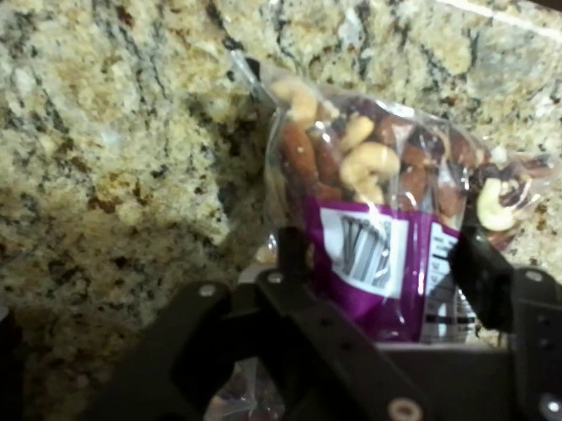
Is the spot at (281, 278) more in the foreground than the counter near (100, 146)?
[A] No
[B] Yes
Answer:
[B] Yes
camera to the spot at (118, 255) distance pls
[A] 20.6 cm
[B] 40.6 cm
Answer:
[A] 20.6 cm
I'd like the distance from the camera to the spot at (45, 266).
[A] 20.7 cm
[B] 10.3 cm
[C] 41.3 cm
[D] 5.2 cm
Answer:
[A] 20.7 cm
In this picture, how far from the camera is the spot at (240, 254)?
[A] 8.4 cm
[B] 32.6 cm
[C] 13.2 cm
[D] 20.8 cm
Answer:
[D] 20.8 cm
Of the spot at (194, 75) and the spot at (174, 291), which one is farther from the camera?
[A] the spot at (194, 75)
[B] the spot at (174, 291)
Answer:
[B] the spot at (174, 291)
